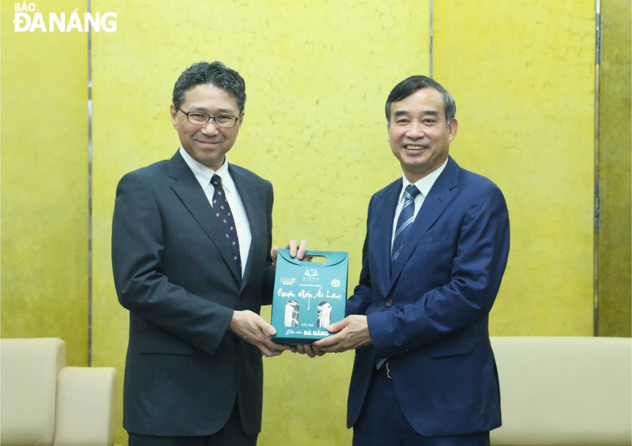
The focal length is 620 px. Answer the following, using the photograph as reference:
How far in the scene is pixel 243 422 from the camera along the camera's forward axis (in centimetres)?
209

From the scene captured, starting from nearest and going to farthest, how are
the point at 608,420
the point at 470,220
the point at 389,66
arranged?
the point at 470,220 < the point at 608,420 < the point at 389,66

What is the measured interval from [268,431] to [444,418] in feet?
5.82

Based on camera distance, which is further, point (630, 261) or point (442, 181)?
point (630, 261)

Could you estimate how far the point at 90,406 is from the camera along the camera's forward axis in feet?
9.53

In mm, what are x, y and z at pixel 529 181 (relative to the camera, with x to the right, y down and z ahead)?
(1222, -237, 3533)

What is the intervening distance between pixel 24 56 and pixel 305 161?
173cm

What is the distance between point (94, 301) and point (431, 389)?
2.05 meters

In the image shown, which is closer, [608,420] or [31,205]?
[608,420]

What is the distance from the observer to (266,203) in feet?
7.98

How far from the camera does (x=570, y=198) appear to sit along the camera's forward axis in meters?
3.52

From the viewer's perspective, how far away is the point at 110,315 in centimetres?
329

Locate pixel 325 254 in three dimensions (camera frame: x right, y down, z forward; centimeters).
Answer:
(3, 11, 221)

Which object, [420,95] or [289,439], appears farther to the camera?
[289,439]

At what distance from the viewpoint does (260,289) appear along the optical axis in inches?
90.1

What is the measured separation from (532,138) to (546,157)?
133mm

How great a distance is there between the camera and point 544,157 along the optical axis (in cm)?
353

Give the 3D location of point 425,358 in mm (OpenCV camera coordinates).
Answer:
(345, 425, 1944)

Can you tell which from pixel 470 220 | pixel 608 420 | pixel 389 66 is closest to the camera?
pixel 470 220

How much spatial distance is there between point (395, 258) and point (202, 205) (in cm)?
68

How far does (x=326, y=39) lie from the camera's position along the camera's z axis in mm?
3357

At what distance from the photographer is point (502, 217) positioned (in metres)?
2.01

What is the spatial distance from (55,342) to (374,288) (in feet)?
5.67
